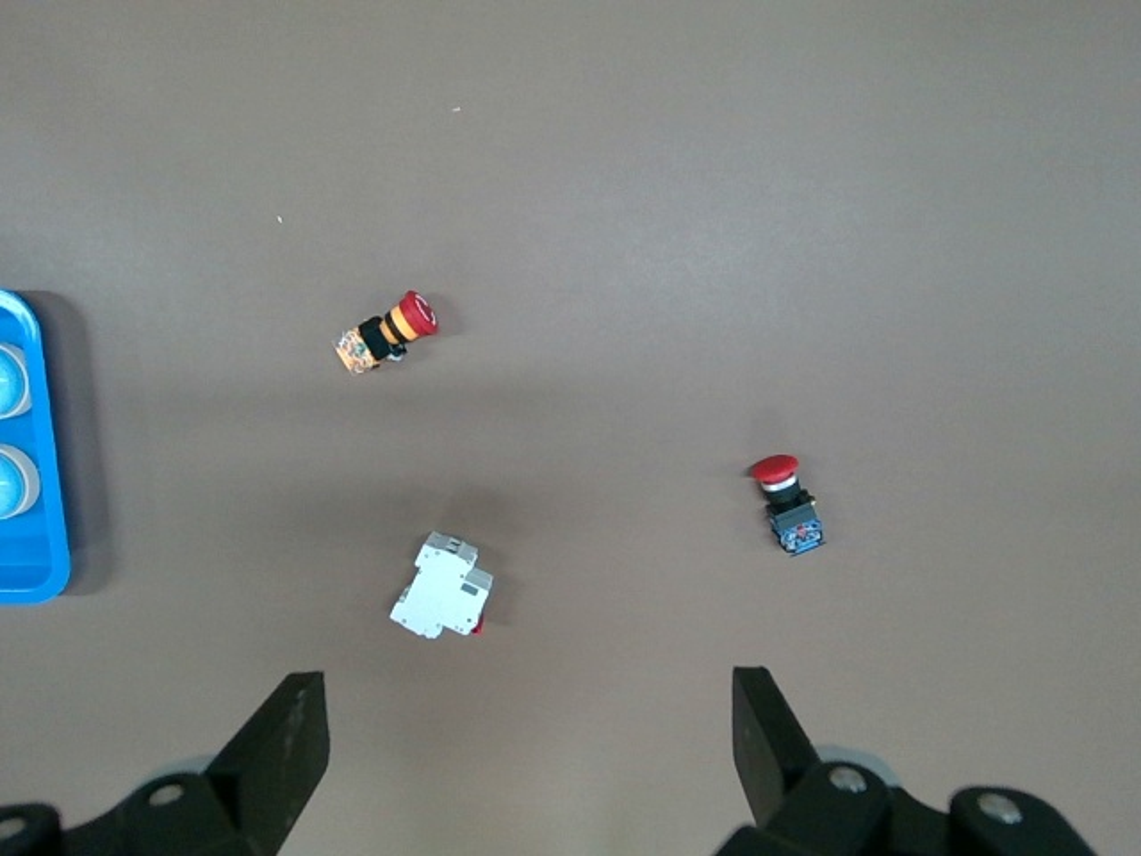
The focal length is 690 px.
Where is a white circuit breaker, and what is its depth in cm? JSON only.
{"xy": [450, 589], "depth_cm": 56.6}
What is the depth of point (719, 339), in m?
0.56
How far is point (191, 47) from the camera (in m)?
0.53
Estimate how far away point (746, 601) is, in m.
0.60
